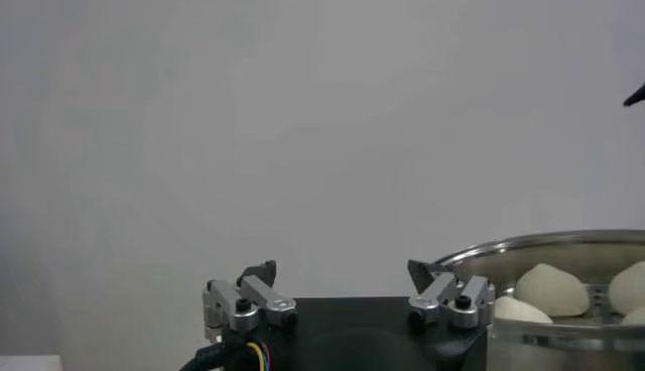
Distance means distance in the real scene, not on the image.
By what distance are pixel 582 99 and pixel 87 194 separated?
101.0 cm

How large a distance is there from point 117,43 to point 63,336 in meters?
0.63

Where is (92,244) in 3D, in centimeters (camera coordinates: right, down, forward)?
(-49.2, 11.8, 69.2)

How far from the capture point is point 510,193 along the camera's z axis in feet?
2.10

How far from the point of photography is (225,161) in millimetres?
668

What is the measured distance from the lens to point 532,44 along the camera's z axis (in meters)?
0.62

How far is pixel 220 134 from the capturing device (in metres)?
0.67

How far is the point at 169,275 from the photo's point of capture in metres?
0.68

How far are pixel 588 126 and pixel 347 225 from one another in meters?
0.50

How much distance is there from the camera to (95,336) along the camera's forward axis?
27.45 inches

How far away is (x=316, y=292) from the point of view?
66.4 cm

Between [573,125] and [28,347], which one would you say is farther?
[28,347]

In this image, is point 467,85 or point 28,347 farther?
point 28,347

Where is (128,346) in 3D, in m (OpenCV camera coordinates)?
(-0.417, 0.333, 0.694)

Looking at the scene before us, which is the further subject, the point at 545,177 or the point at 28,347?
the point at 28,347

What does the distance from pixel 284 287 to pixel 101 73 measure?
22.87 inches

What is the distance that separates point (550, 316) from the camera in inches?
15.12

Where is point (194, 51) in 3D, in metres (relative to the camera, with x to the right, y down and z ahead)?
(-0.264, -0.274, 0.661)

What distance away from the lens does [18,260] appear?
0.70m

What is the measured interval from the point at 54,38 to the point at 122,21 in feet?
0.50

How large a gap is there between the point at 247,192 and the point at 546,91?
614 millimetres
